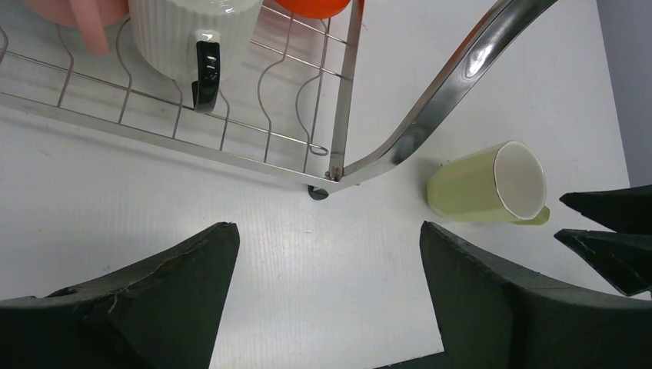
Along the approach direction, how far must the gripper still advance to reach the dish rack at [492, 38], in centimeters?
Around 8.8 centimeters.
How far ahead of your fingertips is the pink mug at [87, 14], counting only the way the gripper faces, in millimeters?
Around 127 millimeters.
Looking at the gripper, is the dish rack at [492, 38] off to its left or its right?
Right.
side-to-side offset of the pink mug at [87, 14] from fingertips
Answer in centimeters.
14.7 centimeters left.
